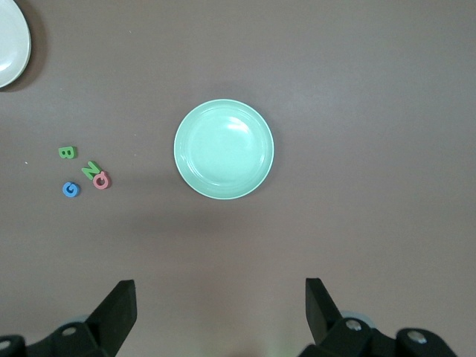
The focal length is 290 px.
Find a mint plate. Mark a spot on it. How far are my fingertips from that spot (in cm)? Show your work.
Where the fingertips would meet: at (220, 284), depth ≈ 16.4 cm
Mint plate: at (223, 149), depth ≈ 58.7 cm
Ahead = object depth - fingertip depth = 58.7 - 16.4 = 42.3 cm
Right of the fingertips ≈ -2.2 cm
Down from the fingertips ≈ -12.2 cm
Total distance = √(ahead² + right² + down²) = √(42.3² + (-2.2)² + (-12.2)²) = 44.1 cm
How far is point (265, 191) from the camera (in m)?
0.604
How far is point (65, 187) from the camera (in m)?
0.611
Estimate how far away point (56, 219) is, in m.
0.630
